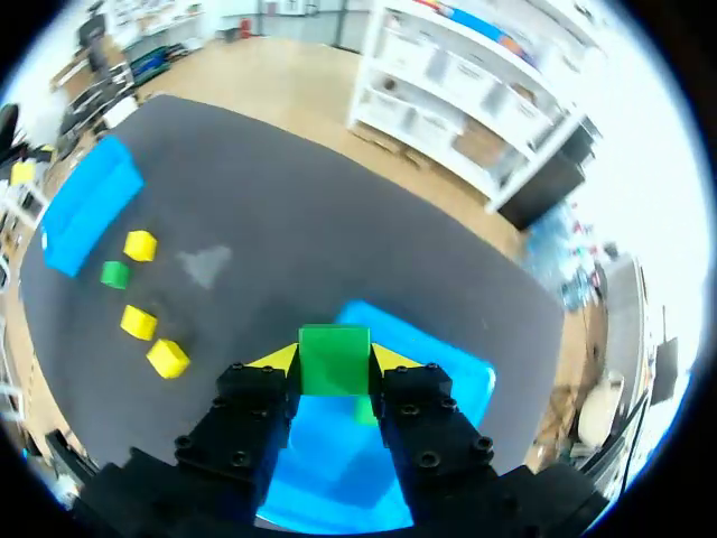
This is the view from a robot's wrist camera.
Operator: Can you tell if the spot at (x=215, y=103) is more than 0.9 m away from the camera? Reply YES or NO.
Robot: YES
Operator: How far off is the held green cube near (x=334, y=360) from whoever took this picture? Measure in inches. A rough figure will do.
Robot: The depth is 4 in.
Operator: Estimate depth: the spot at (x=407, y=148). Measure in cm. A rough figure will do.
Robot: Depth: 138 cm.
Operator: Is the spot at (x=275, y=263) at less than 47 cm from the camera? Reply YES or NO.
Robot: YES
